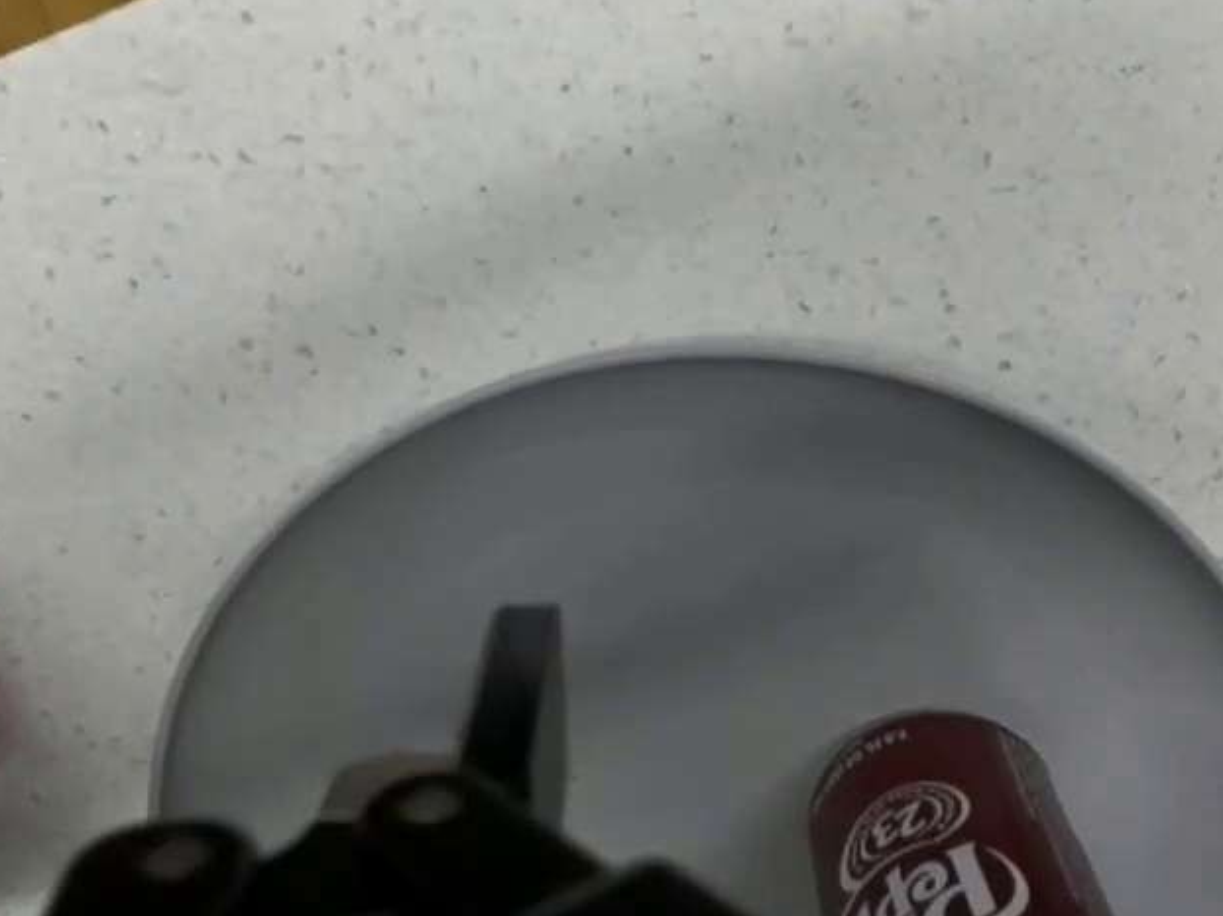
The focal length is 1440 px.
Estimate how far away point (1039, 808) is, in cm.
29.1
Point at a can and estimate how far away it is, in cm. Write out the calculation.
Pixel: (942, 840)
Endpoints: (815, 857), (1071, 830)
Size in pixels = sqrt((1071 - 815)^2 + (857 - 830)^2) = 257 px
True size: about 5.3 cm
Depth = focal length * true size / size in pixels = 1440 * 5.3 / 257 = 29.7 cm
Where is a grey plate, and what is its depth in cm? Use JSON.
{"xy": [828, 551], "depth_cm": 30.9}
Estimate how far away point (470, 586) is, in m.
0.32
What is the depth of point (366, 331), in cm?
29.8
